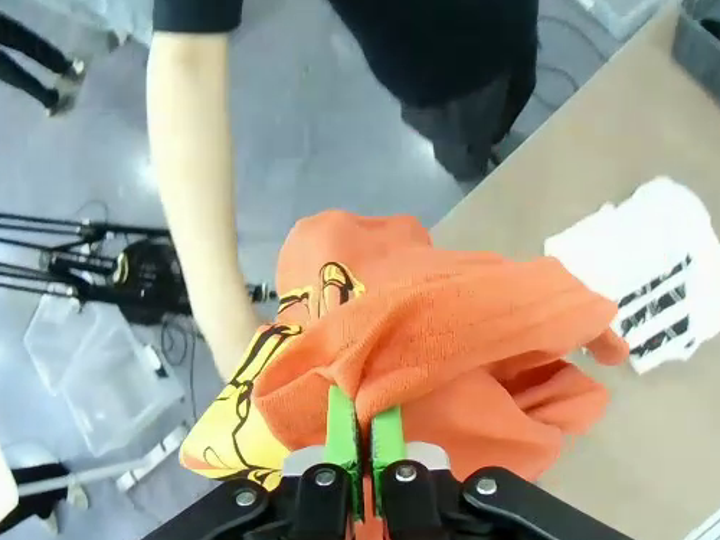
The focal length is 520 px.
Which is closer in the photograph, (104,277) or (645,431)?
(645,431)

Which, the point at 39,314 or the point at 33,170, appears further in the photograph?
the point at 33,170

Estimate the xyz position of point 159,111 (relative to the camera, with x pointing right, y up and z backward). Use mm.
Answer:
(-195, 152, -463)

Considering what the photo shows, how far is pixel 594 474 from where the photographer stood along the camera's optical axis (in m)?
0.625

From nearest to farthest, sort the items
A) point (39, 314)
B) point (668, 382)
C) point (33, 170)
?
point (668, 382) → point (39, 314) → point (33, 170)

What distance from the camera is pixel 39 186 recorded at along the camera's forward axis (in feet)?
7.826

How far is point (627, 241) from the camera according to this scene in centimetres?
59.5

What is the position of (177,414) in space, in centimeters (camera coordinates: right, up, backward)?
(-71.5, -57.0, -191.4)

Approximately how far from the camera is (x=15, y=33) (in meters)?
1.980

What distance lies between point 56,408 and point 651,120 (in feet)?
8.684

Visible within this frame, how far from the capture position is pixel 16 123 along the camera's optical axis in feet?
8.373

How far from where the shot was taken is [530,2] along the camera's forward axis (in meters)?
0.684

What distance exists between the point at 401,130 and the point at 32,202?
202.3cm

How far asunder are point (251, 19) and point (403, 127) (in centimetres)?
88.0

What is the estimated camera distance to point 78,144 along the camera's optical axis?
7.518 ft

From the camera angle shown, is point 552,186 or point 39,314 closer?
point 552,186

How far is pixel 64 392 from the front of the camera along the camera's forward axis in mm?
1948

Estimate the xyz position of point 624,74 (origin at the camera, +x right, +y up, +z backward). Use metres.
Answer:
(0.385, 0.282, -0.653)

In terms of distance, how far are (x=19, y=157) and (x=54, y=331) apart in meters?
1.135

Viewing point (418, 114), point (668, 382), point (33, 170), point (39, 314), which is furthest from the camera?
point (33, 170)

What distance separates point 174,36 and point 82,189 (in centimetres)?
214.2

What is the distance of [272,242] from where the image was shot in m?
1.827

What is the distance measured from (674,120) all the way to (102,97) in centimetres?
246.1
